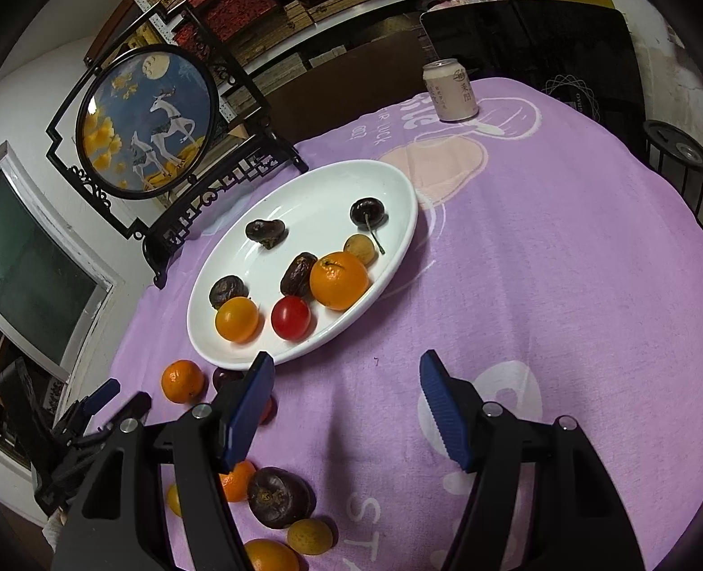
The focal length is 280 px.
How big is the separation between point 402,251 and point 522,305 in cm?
8.3

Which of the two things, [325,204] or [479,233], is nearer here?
[479,233]

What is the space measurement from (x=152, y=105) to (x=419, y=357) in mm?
557

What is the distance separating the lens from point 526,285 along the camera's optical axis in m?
0.147

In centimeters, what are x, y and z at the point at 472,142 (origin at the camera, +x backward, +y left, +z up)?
(-27.1, -14.2, 16.8)

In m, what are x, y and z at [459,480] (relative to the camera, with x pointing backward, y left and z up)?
(-0.104, -0.054, -0.097)

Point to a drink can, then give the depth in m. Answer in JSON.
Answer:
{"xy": [449, 91], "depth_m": 0.288}

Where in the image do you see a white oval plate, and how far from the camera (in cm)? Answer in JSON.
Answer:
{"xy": [398, 181], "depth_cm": 23.5}

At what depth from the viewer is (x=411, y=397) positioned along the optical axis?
0.480ft

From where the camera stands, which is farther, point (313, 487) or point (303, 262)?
point (303, 262)

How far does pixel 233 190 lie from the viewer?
503 mm

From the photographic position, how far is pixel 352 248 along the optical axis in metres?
0.206

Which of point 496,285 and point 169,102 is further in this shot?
point 169,102

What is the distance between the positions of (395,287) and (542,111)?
12.59 inches

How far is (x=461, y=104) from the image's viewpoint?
0.983 ft

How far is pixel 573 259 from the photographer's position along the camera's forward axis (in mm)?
137

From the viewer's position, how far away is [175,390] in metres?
0.203

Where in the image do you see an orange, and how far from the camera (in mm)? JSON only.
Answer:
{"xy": [182, 381], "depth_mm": 207}

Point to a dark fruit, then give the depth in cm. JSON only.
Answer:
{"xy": [279, 491], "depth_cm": 12.0}

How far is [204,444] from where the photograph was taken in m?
0.061

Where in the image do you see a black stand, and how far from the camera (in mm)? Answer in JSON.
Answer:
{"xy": [146, 122], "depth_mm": 329}

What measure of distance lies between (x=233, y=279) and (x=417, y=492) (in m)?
0.246
